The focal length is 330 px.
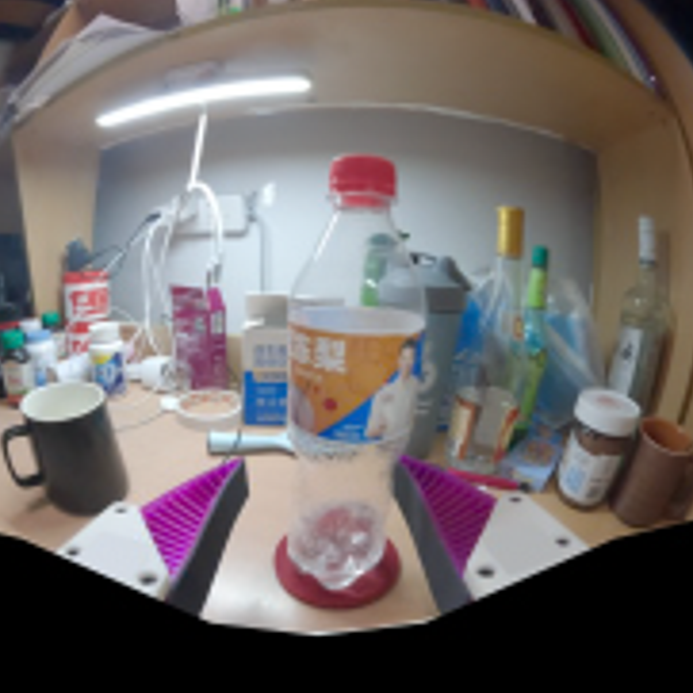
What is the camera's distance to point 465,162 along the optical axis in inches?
21.55

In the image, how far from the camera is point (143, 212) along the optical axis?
2.083 feet

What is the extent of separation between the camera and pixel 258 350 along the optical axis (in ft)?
1.287

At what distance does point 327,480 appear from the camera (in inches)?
5.27

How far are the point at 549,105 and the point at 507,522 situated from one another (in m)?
0.505

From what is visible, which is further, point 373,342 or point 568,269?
point 568,269

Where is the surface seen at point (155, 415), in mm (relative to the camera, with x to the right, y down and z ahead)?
(-262, 99, 402)

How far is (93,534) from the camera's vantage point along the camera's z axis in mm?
64

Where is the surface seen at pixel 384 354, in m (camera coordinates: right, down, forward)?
(0.014, 0.003, 0.117)

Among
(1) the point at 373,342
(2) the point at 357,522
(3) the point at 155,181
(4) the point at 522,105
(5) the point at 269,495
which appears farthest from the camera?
(3) the point at 155,181

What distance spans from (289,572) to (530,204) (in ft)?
2.283

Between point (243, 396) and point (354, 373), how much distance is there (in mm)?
323

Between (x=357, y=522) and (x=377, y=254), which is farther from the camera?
(x=357, y=522)

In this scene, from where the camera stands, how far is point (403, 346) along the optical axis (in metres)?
0.120

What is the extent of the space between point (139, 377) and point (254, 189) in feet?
1.393

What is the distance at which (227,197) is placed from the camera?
1.964ft

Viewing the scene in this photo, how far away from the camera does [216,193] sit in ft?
2.007
